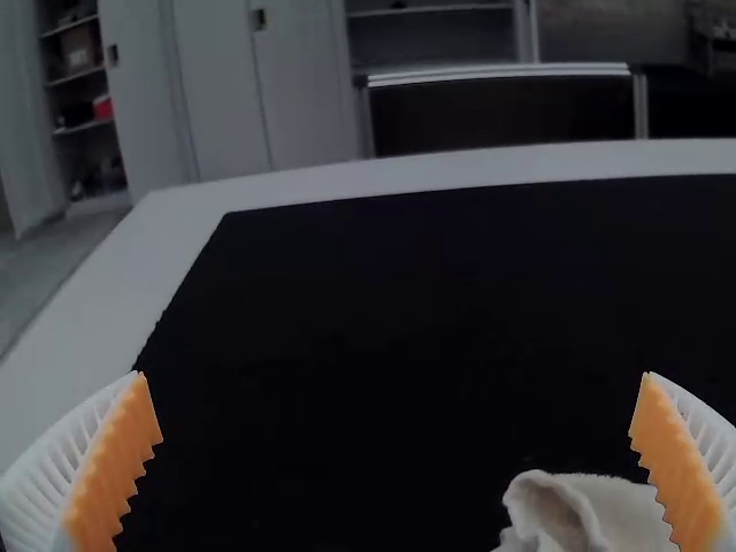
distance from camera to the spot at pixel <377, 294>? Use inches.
23.8 in
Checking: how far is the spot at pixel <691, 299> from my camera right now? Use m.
0.534 m
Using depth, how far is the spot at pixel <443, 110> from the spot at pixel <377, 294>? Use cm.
110.5 cm
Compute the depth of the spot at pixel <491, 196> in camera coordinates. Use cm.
82.8 cm
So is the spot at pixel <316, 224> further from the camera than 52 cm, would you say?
Yes
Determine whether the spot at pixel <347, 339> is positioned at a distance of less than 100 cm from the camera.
Yes
